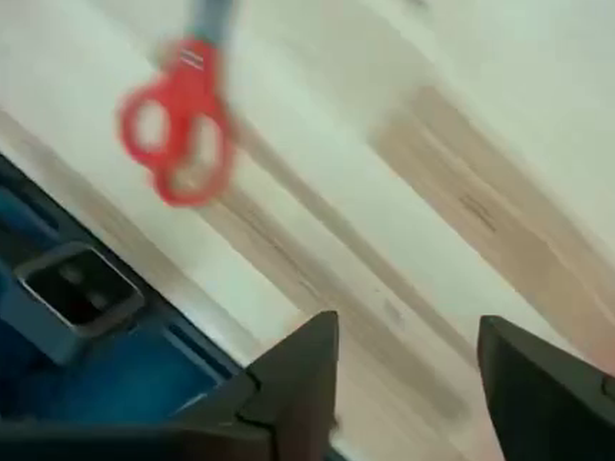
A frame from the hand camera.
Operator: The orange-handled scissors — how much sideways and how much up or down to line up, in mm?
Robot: 96 millimeters to the left, 50 millimeters up
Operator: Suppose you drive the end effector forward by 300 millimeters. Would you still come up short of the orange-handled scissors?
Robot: no
